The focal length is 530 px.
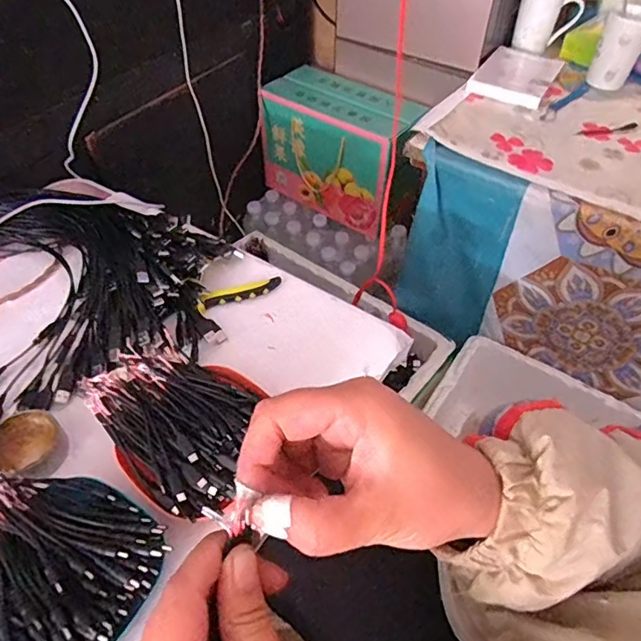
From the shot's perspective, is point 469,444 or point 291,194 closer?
point 469,444

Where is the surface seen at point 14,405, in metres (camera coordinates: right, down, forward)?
(-0.308, 0.086, 0.529)

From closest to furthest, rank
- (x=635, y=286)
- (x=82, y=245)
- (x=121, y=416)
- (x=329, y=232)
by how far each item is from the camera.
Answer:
1. (x=121, y=416)
2. (x=82, y=245)
3. (x=635, y=286)
4. (x=329, y=232)

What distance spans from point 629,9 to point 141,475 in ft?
3.316

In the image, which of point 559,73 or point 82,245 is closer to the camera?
point 82,245

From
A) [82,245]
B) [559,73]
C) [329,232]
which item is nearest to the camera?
[82,245]

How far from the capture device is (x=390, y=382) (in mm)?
972

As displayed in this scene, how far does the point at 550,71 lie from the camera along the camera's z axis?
95.3 centimetres

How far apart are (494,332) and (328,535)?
816mm

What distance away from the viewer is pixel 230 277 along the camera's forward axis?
0.635m

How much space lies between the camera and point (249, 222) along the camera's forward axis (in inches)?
47.76

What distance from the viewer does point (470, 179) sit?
789 mm

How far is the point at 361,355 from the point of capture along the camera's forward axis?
1.861 feet

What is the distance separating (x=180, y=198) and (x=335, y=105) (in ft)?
1.167

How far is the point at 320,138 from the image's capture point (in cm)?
105.5

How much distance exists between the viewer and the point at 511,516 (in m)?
0.242

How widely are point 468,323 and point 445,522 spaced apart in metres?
0.768

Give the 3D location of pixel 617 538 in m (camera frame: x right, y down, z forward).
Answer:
(0.139, 0.102, 0.246)

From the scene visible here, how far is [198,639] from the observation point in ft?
0.640

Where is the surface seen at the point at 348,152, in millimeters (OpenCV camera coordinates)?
(55, -331, 1033)

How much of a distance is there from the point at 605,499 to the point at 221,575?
18.0cm

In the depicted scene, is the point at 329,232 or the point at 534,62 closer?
the point at 534,62

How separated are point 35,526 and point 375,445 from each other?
323mm
